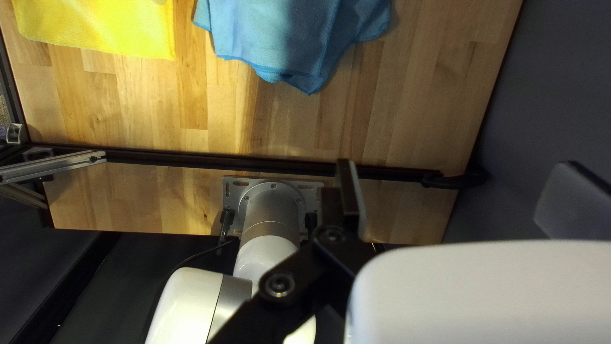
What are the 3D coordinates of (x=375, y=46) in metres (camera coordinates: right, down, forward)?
(0.112, -0.205, 0.533)

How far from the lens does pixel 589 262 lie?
0.07m

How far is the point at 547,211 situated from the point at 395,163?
489mm

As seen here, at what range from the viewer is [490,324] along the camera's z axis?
0.200ft

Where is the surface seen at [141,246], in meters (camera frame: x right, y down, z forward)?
(-0.505, 0.214, 1.035)

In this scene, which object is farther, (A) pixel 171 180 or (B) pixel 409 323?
(A) pixel 171 180

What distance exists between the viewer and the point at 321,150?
599mm

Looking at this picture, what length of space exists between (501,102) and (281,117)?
0.36 metres

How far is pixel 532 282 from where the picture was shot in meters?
0.07

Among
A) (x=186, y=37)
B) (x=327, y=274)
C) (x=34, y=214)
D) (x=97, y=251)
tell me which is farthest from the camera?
(x=97, y=251)

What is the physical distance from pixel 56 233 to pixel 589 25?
1222 mm

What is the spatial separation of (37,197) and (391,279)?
708 mm

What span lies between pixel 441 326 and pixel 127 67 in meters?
0.58

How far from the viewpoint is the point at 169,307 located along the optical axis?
1.122 ft

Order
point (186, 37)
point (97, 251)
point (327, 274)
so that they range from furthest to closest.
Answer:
point (97, 251), point (186, 37), point (327, 274)

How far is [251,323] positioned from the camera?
0.09 m

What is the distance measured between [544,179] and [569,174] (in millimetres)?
394

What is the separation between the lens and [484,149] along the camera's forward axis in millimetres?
589

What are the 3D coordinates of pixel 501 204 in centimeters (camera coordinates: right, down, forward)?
(31.1, 4.5, 53.5)

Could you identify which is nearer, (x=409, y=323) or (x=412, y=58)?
(x=409, y=323)

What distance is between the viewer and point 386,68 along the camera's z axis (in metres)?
0.55

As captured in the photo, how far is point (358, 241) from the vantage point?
0.326 ft

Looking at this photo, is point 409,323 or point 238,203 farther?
point 238,203
